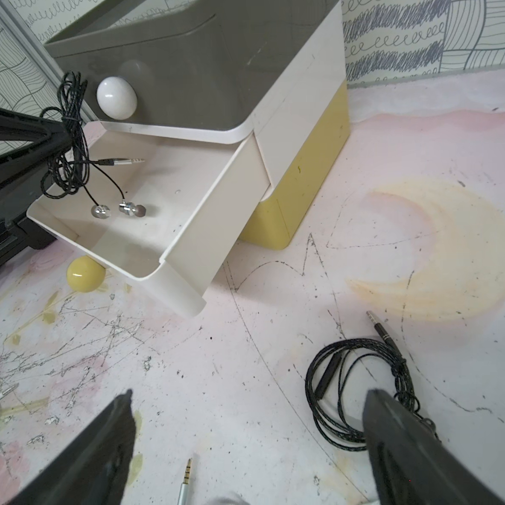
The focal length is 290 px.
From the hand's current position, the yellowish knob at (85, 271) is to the left.
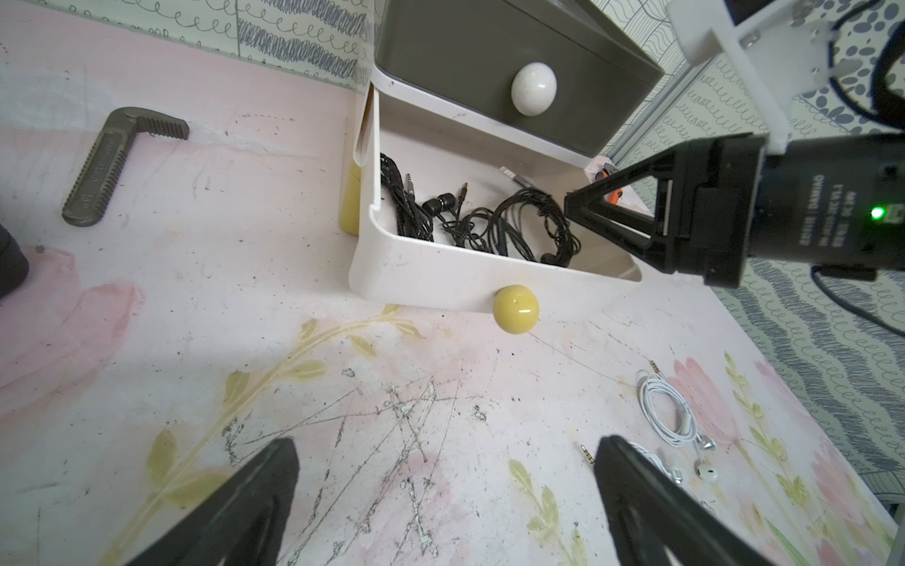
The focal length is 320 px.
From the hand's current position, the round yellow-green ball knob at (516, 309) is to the right.
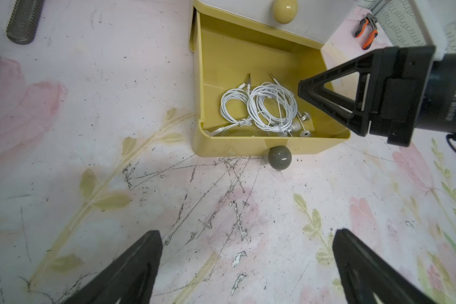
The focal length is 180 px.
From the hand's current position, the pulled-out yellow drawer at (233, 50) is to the left.
